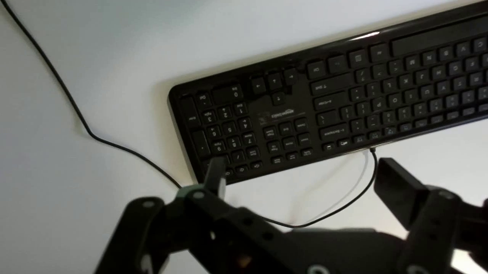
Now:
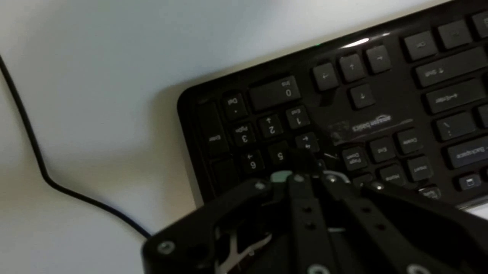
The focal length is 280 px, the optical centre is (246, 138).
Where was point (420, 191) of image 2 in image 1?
[302, 151]
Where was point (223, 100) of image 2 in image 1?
[197, 96]
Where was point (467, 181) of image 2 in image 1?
[327, 146]
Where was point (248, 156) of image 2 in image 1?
[211, 129]
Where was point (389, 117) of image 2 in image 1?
[293, 110]
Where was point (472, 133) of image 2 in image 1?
[335, 122]
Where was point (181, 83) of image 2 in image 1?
[170, 79]
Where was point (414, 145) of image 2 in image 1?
[303, 127]
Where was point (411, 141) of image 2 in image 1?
[302, 125]
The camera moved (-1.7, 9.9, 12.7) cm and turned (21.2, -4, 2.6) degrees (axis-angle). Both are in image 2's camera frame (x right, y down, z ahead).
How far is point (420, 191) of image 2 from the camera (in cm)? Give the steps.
Match in image 1: (302, 151)
Lens distortion: small
Corrected for the turn = (302, 151) rotated by (-21.2, 4, -2.6) degrees = (332, 260)
Parallax in x = 332 − 420 = -88 px
Pixels from centre = 332 − 246 = 86 px
Depth = (focal length × move right − pixels from centre × move ahead) / parallax = (280 × (-1.7) − 86 × 12.7) / (-88) = (-476 − 1092.2) / (-88) = -1568.2 / (-88) = 17.8 cm
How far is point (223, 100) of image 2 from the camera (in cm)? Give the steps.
Match in image 1: (197, 96)
Lens distortion: small
Corrected for the turn = (197, 96) rotated by (-21.2, 4, -2.6) degrees = (217, 203)
Parallax in y = 203 − 100 = 103 px
Pixels from centre = 203 − 138 = 65 px
Depth = (focal length × move down − pixels from centre × move ahead) / parallax = (280 × 9.9 − 65 × 12.7) / 103 = (2772 − 825.5) / 103 = 1946.5 / 103 = 18.9 cm
